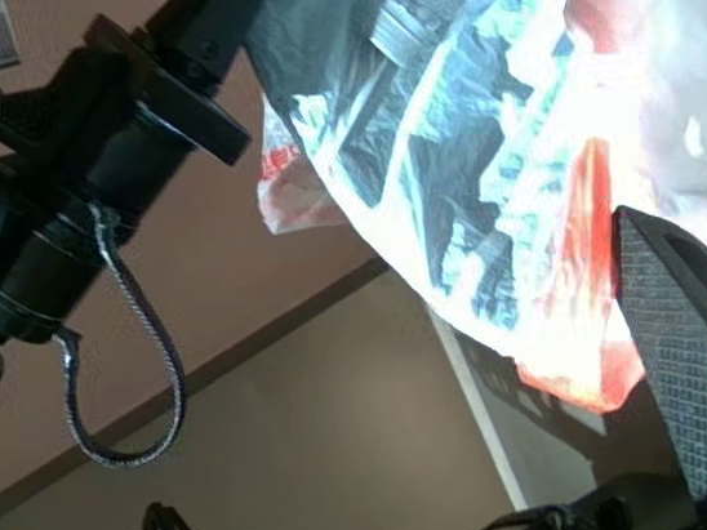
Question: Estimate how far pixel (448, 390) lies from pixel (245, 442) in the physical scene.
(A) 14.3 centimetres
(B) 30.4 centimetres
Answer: B

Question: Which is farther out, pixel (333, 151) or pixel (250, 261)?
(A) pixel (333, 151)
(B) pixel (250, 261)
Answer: B

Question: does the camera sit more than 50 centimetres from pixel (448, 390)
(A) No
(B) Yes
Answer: B

